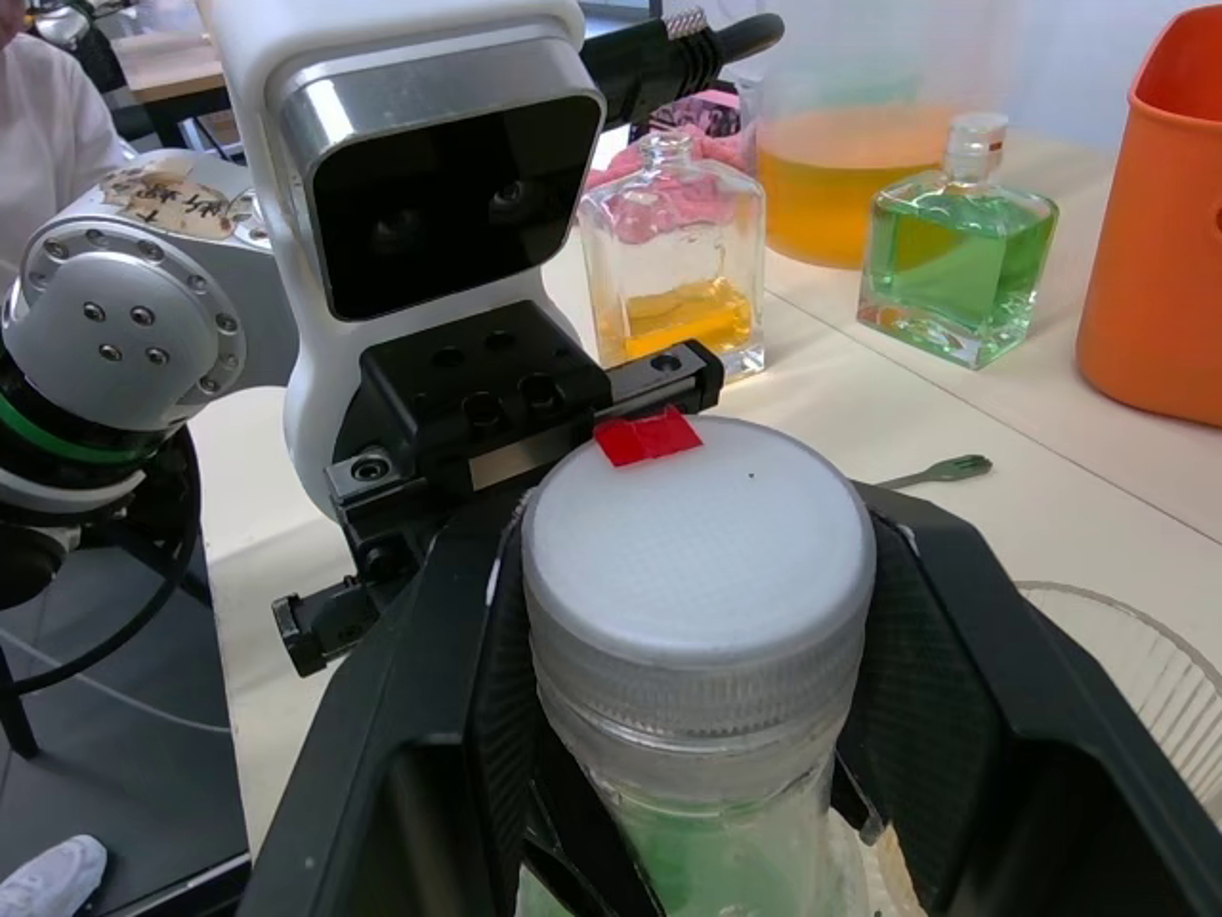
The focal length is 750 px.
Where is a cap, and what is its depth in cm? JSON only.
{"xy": [701, 556], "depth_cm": 7.5}
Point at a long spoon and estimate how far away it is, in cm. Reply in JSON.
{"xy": [932, 472], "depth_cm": 36.1}
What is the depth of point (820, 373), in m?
0.442
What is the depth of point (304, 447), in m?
0.136
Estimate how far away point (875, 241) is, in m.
0.444
